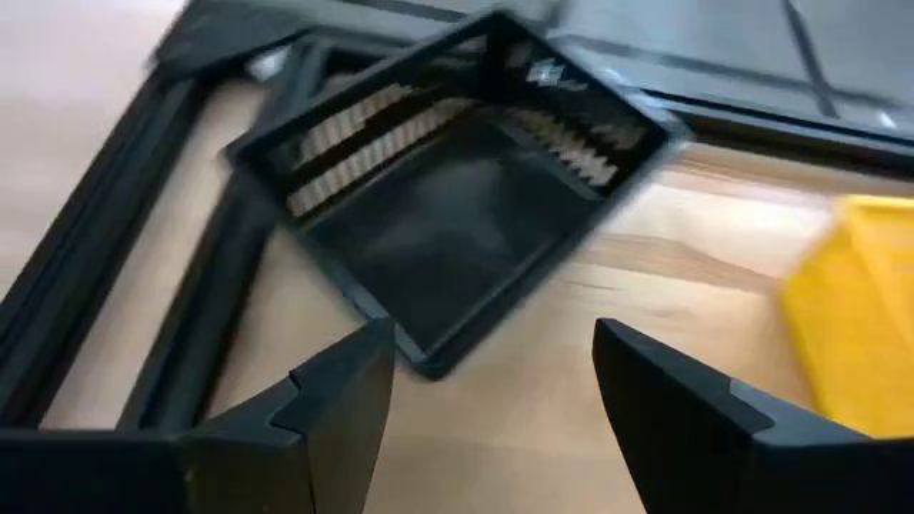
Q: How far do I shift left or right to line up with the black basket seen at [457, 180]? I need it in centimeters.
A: My estimate is 1.2 centimeters to the left.
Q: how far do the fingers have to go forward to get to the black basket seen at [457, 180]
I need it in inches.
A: Looks like 5.8 inches.
